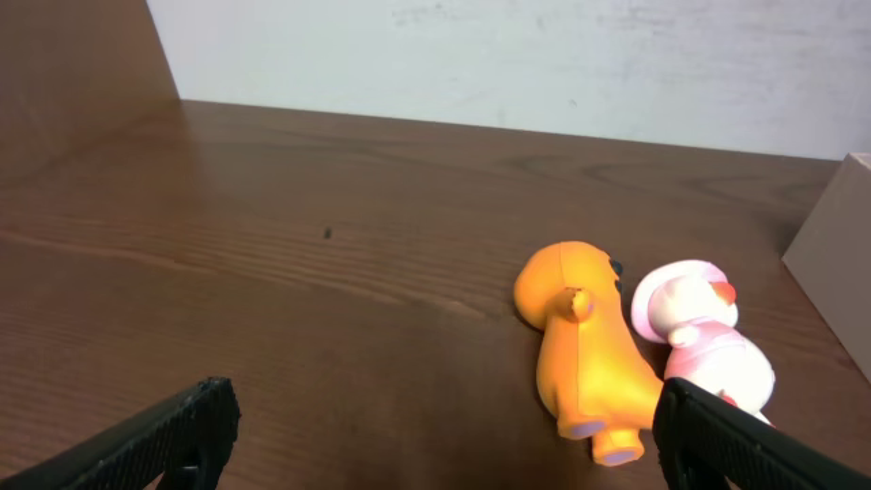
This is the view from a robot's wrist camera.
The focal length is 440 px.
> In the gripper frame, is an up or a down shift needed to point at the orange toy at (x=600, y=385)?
down
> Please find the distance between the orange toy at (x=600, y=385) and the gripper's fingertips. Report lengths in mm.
156
